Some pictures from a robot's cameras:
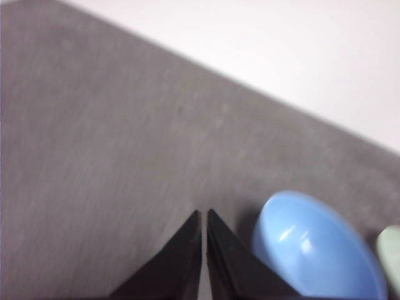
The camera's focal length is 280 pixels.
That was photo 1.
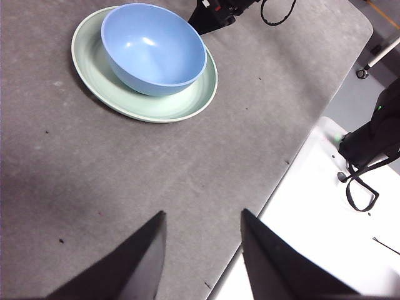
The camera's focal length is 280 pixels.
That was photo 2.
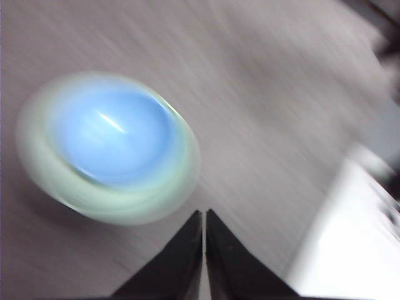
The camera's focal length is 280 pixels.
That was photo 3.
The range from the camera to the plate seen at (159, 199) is 36.1 cm.
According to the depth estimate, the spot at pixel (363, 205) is 45.6 cm from the camera.
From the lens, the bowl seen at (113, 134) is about 35.0 cm away.
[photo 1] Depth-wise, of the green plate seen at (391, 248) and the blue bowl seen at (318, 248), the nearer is the blue bowl.
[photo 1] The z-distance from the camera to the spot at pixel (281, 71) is 72.3 cm.
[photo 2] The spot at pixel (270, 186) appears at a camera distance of 41.0 cm.
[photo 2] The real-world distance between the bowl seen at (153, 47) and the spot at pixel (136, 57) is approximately 3.3 cm.
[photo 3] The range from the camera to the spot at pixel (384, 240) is 42.9 cm.
